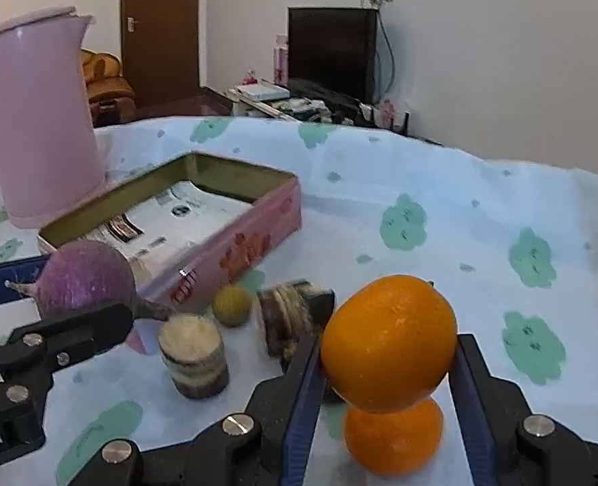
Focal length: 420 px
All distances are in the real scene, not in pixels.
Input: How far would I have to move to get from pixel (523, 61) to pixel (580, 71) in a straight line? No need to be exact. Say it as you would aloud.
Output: two hundred twenty-three millimetres
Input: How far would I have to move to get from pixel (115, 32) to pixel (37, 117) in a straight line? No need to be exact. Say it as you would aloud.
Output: four thousand two hundred millimetres
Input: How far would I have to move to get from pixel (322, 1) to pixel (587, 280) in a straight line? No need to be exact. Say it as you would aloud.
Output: two thousand two hundred seventy-four millimetres
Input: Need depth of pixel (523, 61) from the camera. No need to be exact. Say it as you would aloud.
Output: one thousand one hundred sixty-nine millimetres
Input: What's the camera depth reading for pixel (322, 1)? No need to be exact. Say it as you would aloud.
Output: two thousand seventy-six millimetres
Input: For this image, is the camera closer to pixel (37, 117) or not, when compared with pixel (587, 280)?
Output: nope
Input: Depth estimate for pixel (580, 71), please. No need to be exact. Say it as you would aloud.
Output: nine hundred ninety-four millimetres
